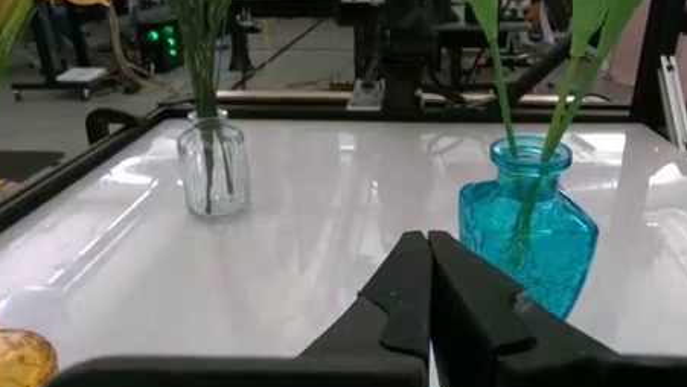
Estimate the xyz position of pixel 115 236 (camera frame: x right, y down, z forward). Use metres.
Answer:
(-0.207, 0.039, 0.466)

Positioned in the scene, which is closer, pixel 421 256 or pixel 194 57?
pixel 421 256

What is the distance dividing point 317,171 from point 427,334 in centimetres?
52.4

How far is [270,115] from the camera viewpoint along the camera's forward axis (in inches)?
30.42

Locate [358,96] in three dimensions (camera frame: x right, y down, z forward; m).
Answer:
(0.026, -0.156, 0.791)

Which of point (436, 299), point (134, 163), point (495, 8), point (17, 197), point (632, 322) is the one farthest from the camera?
point (134, 163)

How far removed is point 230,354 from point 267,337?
0.089 ft

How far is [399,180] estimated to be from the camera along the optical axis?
1.827 ft

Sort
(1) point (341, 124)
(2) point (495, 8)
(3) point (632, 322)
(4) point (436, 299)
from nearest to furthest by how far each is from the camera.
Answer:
(4) point (436, 299)
(2) point (495, 8)
(3) point (632, 322)
(1) point (341, 124)

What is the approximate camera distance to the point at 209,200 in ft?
1.55

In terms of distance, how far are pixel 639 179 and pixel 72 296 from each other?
1.850 feet

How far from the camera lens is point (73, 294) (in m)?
0.39

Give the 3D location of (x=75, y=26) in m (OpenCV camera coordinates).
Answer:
(-2.359, -1.477, 4.472)

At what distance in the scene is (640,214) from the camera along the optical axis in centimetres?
46.4

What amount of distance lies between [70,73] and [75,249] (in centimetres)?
471.8

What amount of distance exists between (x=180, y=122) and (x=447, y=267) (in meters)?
0.73

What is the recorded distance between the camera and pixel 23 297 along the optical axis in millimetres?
389

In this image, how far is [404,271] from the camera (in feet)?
0.28

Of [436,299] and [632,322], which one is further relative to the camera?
[632,322]

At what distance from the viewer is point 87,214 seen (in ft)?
1.65

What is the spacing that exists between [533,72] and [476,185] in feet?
1.53

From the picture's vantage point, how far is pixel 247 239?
0.45 meters

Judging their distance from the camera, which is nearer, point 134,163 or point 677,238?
point 677,238
